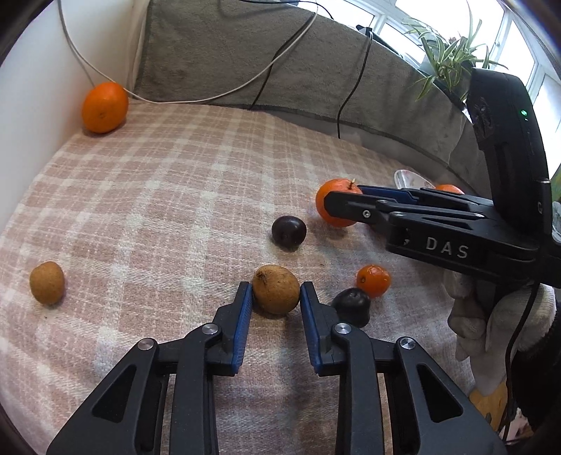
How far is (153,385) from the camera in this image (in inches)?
1.98

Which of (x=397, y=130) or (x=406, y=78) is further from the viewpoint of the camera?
(x=397, y=130)

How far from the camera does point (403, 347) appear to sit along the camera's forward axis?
6.2 cm

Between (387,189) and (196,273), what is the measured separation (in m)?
0.156

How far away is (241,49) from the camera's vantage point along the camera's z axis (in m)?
0.227

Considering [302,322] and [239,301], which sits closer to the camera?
[239,301]

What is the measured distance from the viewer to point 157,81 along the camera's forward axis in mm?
242

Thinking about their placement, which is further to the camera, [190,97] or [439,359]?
[190,97]

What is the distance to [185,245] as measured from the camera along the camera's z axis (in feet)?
0.426

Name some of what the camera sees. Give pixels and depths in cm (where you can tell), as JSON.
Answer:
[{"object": "pink checked cloth", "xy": [158, 182], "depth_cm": 15.5}, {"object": "plant", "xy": [449, 60]}, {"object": "large orange", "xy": [104, 107]}, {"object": "small brown fruit", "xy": [46, 282]}]

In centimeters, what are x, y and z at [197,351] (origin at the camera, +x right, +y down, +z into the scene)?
(-2.8, 4.3, 6.5)

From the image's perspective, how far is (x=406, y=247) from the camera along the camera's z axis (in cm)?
8.3

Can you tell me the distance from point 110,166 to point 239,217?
0.137m

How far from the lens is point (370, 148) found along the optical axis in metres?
0.382

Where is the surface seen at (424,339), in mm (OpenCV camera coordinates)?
(125, 91, 134)

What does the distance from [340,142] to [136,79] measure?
0.362 meters

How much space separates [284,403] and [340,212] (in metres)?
0.126

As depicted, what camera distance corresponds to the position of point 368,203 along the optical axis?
0.128 m
